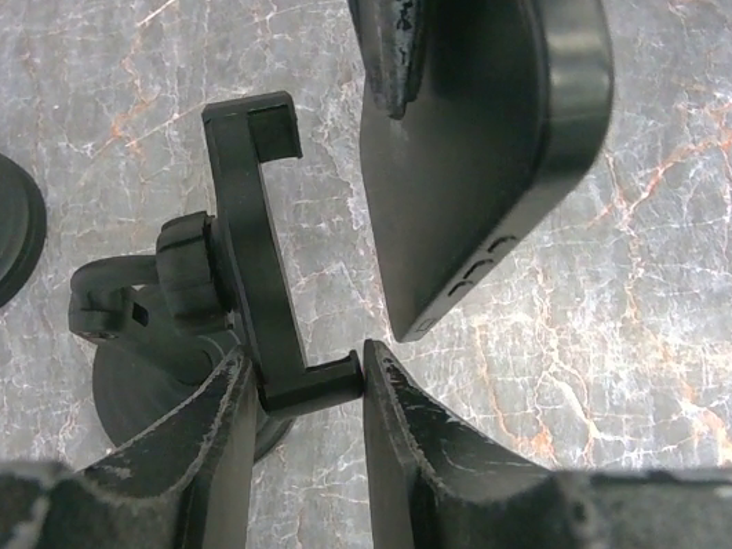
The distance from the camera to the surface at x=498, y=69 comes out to 0.067m.
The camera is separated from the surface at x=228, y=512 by 0.076m.
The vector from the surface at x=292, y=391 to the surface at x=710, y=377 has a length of 0.274m.
